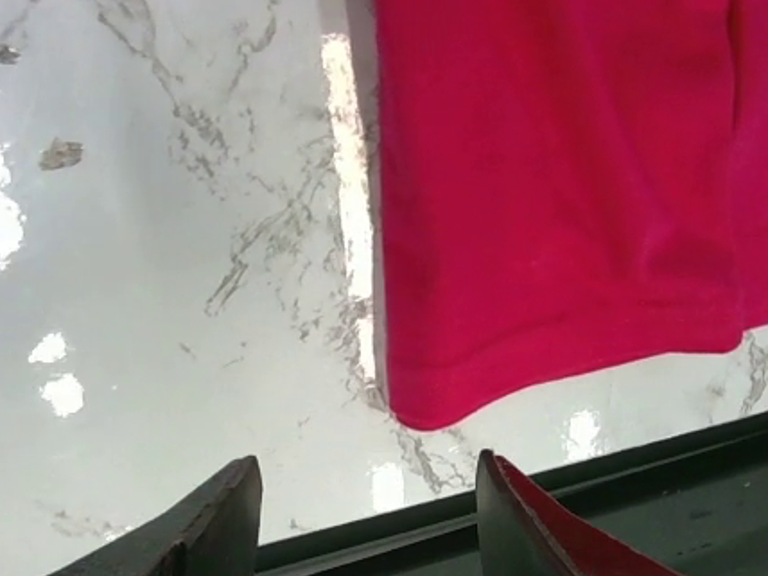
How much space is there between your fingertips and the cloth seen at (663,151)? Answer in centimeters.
Around 13.9 cm.
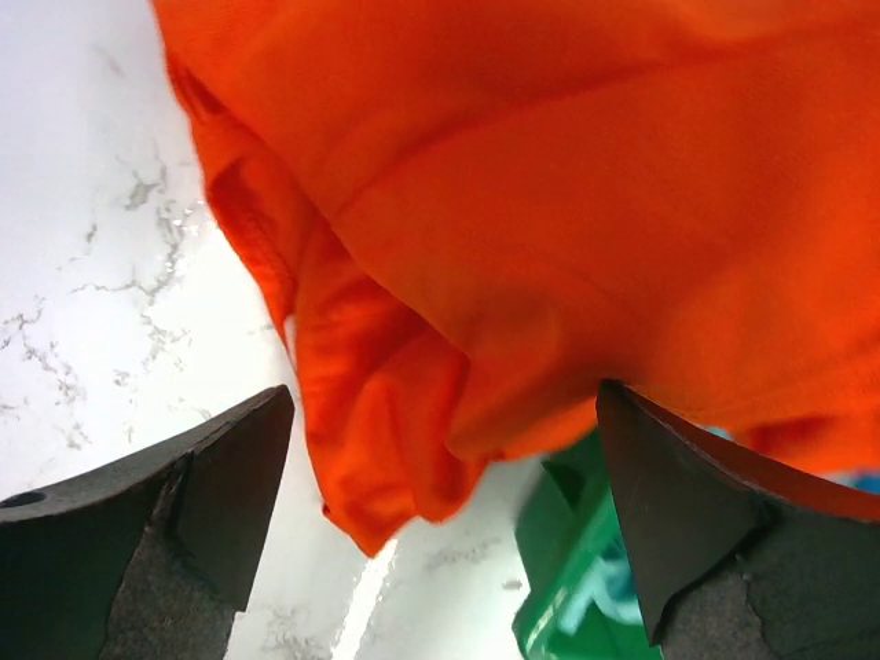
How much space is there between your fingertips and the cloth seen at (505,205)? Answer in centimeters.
Around 5.5 cm.
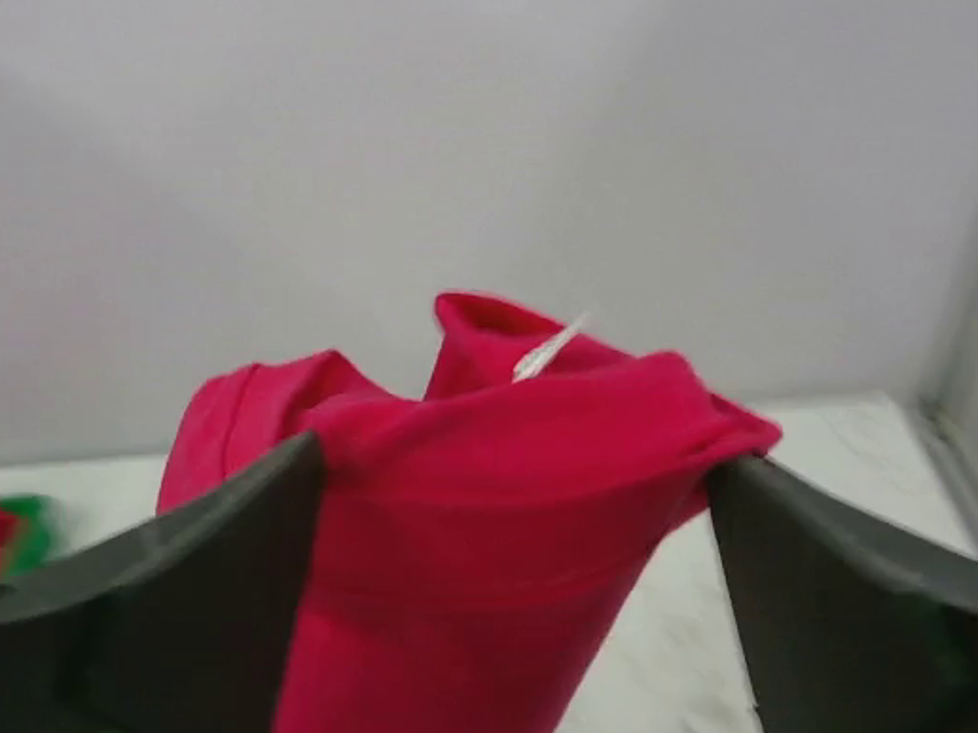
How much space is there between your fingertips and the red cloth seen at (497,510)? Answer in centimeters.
Around 1.7 cm.
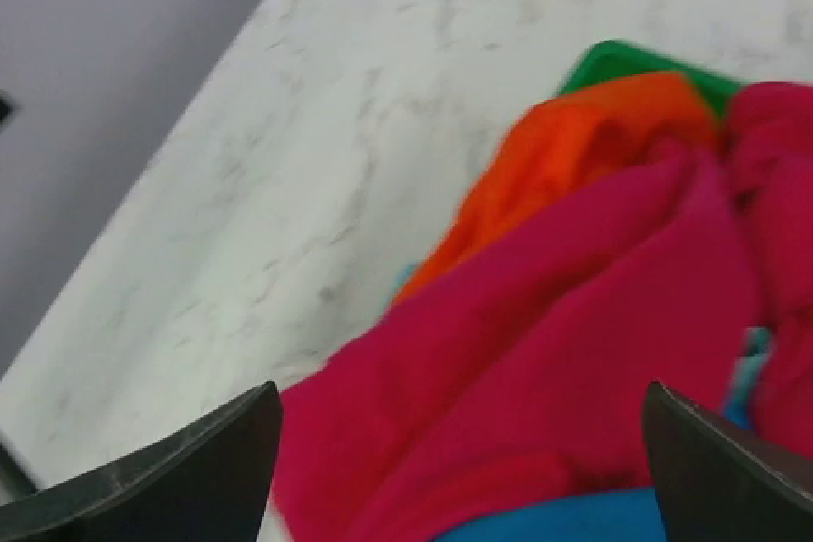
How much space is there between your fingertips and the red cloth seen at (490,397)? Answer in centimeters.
Around 10.9 cm.
